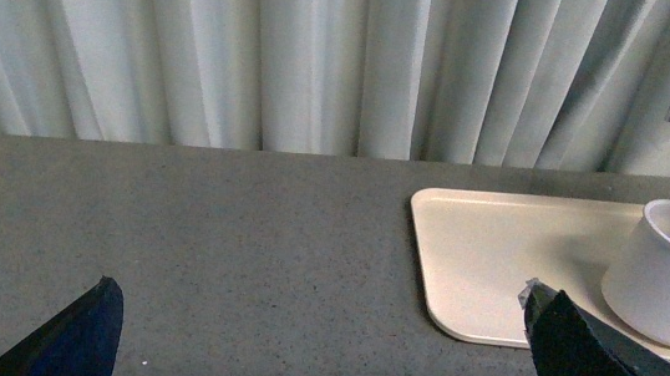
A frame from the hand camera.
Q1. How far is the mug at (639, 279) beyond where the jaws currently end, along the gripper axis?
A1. 8.6 inches.

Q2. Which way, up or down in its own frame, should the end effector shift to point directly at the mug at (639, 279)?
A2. Down.

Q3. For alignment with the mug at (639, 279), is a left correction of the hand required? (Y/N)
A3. N.

